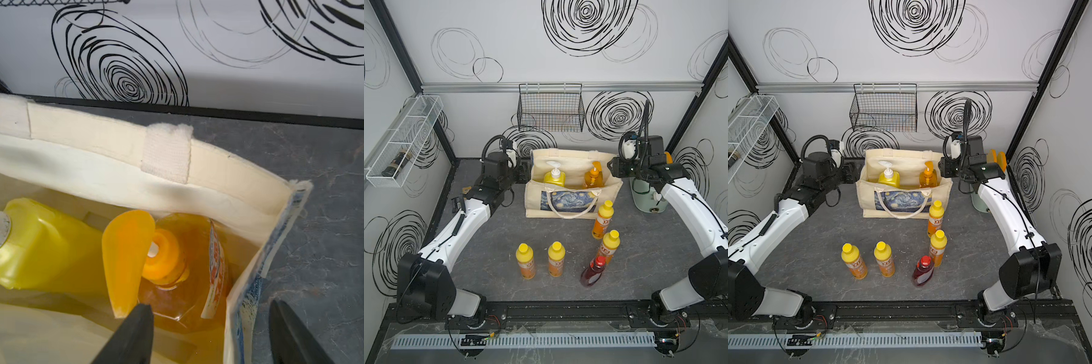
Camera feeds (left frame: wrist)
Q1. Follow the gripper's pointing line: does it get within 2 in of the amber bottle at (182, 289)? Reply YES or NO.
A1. NO.

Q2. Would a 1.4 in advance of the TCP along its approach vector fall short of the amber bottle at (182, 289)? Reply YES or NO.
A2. YES.

